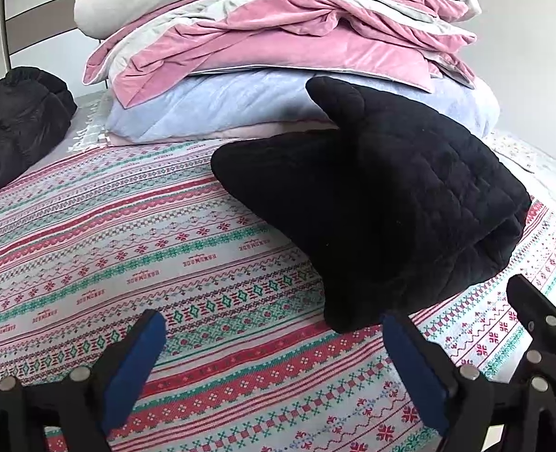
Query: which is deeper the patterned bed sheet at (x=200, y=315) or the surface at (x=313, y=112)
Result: It's the surface at (x=313, y=112).
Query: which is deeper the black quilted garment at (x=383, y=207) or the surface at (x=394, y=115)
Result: It's the surface at (x=394, y=115).
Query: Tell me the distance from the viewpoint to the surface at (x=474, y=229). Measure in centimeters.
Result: About 21.2 cm from the camera.
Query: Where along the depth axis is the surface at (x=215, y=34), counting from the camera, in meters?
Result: The camera is 0.440 m from the surface at (x=215, y=34).
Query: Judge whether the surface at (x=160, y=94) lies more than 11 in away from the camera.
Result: Yes.
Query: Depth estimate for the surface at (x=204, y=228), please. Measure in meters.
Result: Depth: 0.377 m.
